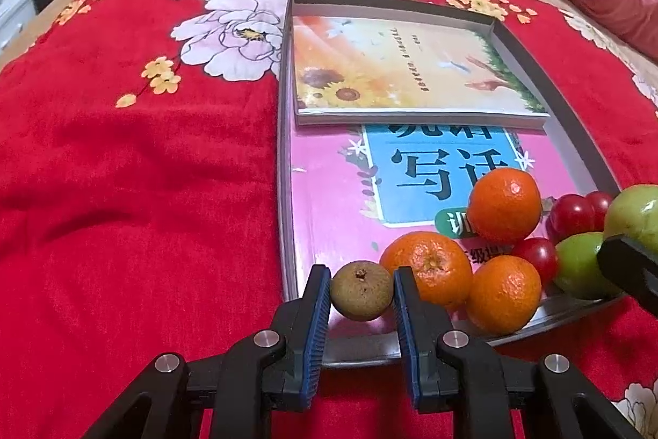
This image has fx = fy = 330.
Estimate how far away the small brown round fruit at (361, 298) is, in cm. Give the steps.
Real size ≈ 2.1 cm
Edge pixels: (361, 260), (361, 321)
Size in the image = 321 - 260 = 61 px
Distance = focal length * real size / size in the image = 330 * 2.1 / 61 = 11.4 cm
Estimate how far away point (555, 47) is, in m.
0.337
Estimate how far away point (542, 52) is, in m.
0.326
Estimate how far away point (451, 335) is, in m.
0.079
